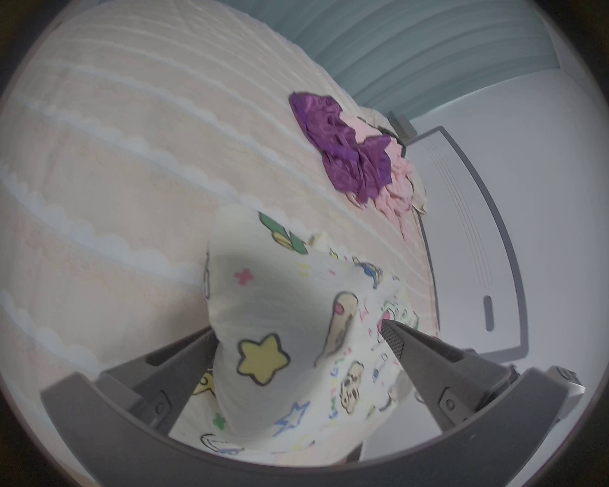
Compute the depth difference, the spot at pixel (359, 181) minus the spot at pixel (244, 135). Tell me briefly.
by 4.6 in
What's the z-distance of the spot at pixel (433, 195) from the camera? Answer in a sentence.
It's roughly 31.5 in from the lens.
Work out how far the spot at pixel (194, 254) is from the camera's viewpoint. Answer in a sentence.
It's about 4.2 in away.
Which is closer to where the photo was taken from, the spot at pixel (369, 177) or the spot at pixel (348, 253)? Answer in a sentence.
The nearer one is the spot at pixel (348, 253).
Is the spot at pixel (324, 100) more distant from the camera than 5 in?
yes
Based on this photo, what's the distance between the spot at pixel (324, 100) and the spot at pixel (348, 253)? Answer in a sentence.
The distance is about 12.1 in.
